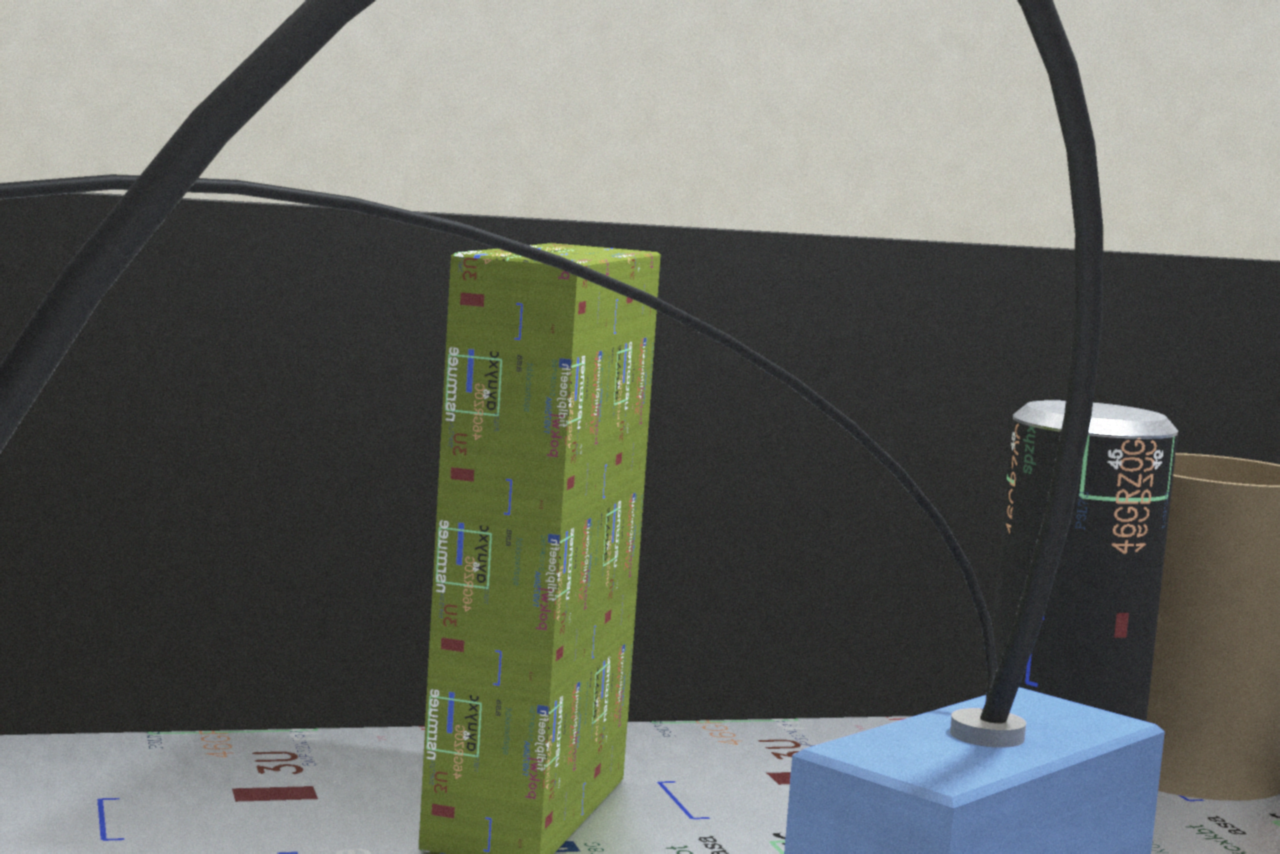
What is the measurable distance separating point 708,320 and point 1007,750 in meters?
0.57

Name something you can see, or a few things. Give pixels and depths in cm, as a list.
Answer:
- box (535,547): 56.0 cm

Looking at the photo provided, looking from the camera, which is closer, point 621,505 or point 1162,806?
point 621,505

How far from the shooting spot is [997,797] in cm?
50.8

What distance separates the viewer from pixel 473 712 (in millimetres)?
572

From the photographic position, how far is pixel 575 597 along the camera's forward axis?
580mm

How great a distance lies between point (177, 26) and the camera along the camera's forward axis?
2766mm

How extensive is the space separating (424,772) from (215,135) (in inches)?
11.88

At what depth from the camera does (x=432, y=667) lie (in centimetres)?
57.3

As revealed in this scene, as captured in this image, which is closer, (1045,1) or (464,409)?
(1045,1)

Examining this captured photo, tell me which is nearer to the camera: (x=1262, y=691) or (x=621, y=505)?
(x=621, y=505)

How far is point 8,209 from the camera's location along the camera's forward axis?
38.32 inches

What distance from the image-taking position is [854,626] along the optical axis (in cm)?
114.3

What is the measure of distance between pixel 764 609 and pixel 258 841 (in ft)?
1.88

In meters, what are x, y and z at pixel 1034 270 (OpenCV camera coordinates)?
(0.228, -0.090, 1.140)

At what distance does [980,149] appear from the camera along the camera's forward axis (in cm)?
349.9

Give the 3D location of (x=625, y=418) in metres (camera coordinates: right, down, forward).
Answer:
(-0.004, -0.003, 0.613)

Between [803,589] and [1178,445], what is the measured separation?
9.86 inches
